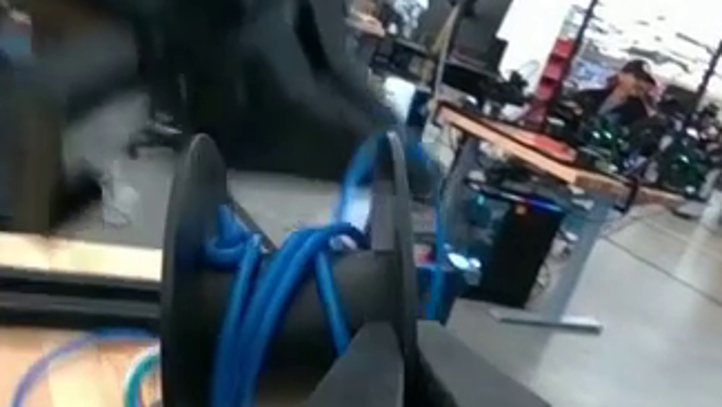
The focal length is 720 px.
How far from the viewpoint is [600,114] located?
3498mm

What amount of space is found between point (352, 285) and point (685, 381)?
3.559 meters

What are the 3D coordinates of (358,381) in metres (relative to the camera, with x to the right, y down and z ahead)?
(0.000, 0.020, 0.080)

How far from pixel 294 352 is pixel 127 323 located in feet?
1.791

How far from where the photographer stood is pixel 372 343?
0.093m

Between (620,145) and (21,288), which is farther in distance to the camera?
(620,145)

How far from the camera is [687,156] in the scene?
11.362 ft

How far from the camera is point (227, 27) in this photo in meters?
0.212

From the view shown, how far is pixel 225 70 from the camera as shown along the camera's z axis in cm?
21.3

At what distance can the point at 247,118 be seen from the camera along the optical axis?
0.219 m

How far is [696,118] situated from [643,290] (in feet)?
4.628

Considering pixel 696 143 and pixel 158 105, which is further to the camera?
pixel 696 143

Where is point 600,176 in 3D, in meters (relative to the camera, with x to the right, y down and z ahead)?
(1.022, -0.112, 3.112)

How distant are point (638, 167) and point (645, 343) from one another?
923 millimetres

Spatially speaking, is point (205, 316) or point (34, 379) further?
point (34, 379)

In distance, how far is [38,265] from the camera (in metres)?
0.664

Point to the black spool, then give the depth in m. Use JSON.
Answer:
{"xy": [205, 321], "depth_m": 0.116}

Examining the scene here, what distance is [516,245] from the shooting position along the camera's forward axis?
11.151 ft
